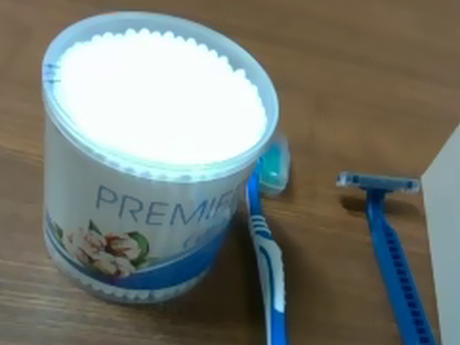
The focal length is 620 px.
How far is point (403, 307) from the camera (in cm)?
27.8
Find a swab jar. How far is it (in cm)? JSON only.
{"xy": [157, 92], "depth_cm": 21.0}
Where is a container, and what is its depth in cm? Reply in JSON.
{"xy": [136, 208], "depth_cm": 20.1}
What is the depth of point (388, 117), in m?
0.38
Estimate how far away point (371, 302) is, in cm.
28.4
